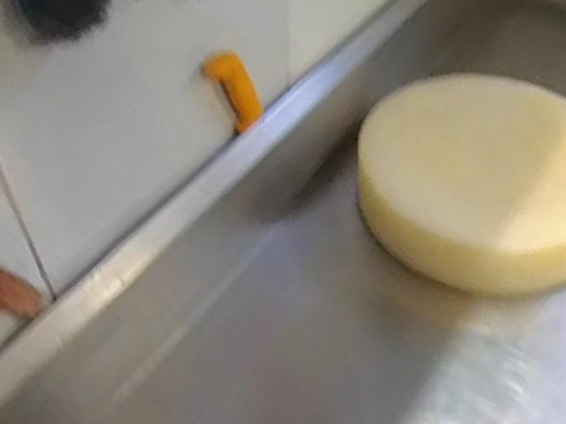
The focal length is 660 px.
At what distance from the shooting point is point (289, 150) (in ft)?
3.059

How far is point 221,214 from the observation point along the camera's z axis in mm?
949

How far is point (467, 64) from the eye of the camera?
5.064ft

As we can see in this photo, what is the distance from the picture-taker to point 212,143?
803 mm

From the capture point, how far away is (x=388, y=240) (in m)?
0.916

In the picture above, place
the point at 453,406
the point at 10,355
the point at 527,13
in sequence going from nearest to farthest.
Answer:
the point at 10,355 → the point at 453,406 → the point at 527,13

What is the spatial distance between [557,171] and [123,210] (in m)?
0.556

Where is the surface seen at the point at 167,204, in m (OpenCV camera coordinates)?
(-0.138, -0.009, 0.798)

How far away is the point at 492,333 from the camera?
0.835 meters

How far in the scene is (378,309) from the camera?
941mm

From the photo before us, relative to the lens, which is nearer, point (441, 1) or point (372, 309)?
point (372, 309)

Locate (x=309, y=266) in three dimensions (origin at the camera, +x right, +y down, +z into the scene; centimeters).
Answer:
(3.8, 7.7, 95.9)

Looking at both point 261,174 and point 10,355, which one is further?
point 261,174

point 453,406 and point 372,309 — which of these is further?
point 372,309

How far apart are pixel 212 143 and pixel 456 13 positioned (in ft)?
2.715

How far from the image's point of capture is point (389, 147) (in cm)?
91.4

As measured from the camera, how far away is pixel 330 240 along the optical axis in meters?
0.952

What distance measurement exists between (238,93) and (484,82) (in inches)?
16.06

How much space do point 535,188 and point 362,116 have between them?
264mm

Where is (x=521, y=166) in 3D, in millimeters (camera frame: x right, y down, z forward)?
(317, -61, 870)

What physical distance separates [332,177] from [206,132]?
0.233m

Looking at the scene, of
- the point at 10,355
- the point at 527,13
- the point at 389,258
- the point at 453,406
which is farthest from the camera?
the point at 527,13

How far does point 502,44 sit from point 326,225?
2.506ft
